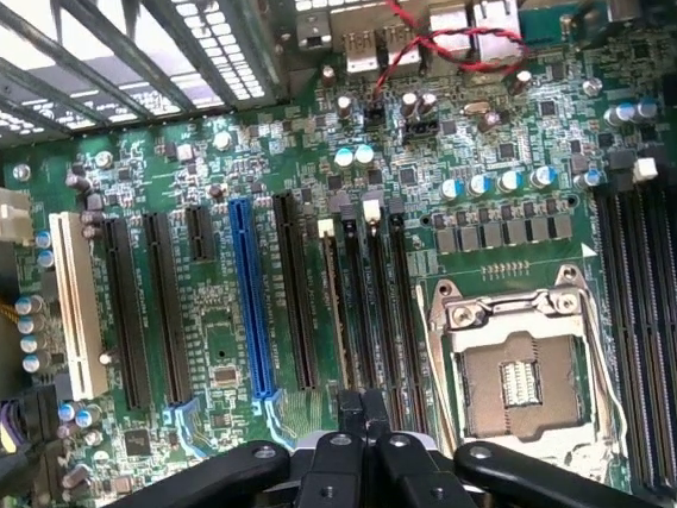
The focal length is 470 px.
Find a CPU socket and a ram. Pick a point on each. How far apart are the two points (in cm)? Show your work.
CPU socket: at (515, 380), depth ≈ 21.0 cm
Ram: at (334, 308), depth ≈ 21.2 cm
Offset across the image ≈ 8.8 cm
Depth offset = 21.2 - 21.0 = 0.2 cm
Straight-line distance = √(offset across the image² + depth offset²) = √(8.8² + 0.2²) = 8.8 cm
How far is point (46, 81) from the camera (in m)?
0.17
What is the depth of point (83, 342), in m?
0.21
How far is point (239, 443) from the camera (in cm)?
22.1
